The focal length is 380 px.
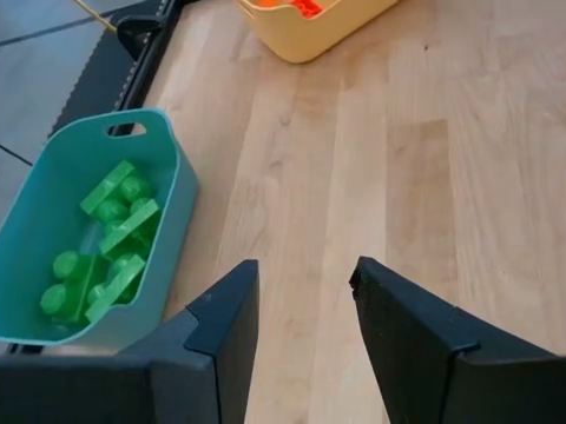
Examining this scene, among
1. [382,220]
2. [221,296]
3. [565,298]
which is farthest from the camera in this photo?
[382,220]

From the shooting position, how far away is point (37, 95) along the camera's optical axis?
233.6 cm

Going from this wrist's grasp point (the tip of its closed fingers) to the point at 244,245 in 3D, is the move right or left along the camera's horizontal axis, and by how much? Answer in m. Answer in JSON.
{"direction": "left", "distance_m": 0.040}

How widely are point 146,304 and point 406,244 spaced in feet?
0.645

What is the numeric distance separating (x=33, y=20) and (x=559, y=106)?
377.6cm

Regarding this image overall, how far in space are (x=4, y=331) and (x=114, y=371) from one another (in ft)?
1.058

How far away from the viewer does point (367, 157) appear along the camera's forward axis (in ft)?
1.079

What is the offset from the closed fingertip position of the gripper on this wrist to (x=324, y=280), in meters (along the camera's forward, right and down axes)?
(0.176, 0.024, 0.031)

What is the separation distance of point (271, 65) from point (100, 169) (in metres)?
0.218

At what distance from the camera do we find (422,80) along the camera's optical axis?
1.155ft

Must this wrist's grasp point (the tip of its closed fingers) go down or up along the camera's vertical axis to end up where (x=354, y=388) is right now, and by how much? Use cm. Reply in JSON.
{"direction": "down", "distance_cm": 9.2}

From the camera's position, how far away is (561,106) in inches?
11.63

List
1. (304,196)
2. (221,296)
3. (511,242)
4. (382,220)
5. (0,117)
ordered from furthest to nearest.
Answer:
(0,117) → (304,196) → (382,220) → (511,242) → (221,296)

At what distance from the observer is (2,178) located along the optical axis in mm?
1995

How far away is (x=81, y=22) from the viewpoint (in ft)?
8.790

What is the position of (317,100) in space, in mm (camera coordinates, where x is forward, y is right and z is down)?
(382, 34, -111)

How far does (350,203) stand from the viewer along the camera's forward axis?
312mm

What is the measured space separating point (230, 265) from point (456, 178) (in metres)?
0.191

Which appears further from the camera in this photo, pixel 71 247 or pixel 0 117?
pixel 0 117

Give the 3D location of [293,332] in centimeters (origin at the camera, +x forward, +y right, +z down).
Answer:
(27.3, 0.7, 8.7)

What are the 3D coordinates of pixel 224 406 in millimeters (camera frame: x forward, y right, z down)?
(67, -10, 35)

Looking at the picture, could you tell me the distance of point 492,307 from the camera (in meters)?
0.242

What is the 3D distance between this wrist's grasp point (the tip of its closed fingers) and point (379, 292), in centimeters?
2.8

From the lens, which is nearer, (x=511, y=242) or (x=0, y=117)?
(x=511, y=242)

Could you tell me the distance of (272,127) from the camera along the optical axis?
1.257ft

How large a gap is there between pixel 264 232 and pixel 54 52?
9.703 ft

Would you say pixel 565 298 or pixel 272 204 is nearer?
pixel 565 298
